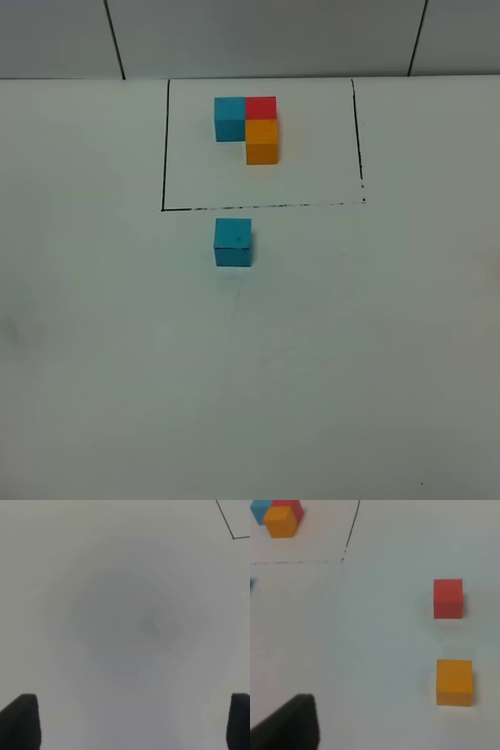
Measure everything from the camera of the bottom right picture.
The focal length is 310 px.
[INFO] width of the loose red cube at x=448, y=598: 0.039m.
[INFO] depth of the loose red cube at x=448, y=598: 0.417m.
